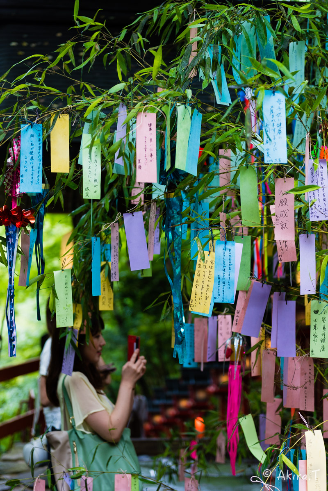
Find the distance between the green paper strip at 183,135 and the camera.
(A) 1.74 meters
(B) 4.43 meters
(C) 2.77 meters
Answer: (A) 1.74 meters
What depth does the camera see the spot at pixel 103,421 at?
(A) 4.84 meters
(B) 9.67 meters
(C) 2.42 meters
Answer: (C) 2.42 meters
From this vantage point, how far off is the pink paper strip at 146,148?
(A) 1.74 meters
(B) 3.62 meters
Answer: (A) 1.74 meters
How far does the camera sit from the spot at pixel 57,118?
(A) 2.60 meters
(B) 1.32 meters
(C) 3.66 meters
(D) 1.85 meters
Answer: (D) 1.85 meters
Which of the blue foil streamer at 176,268 and the spot at pixel 53,380 is the camera farther from?
(A) the blue foil streamer at 176,268
(B) the spot at pixel 53,380
Answer: (B) the spot at pixel 53,380
The spot at pixel 215,262 closer than 5 meters to the lens?
(A) Yes
(B) No
Answer: (A) Yes
Next, the distance between the pink paper strip at 146,148 and the blue foil streamer at 176,268.
(A) 1.22 meters
(B) 0.36 meters
(C) 2.24 meters
(D) 0.67 meters
Answer: (B) 0.36 meters
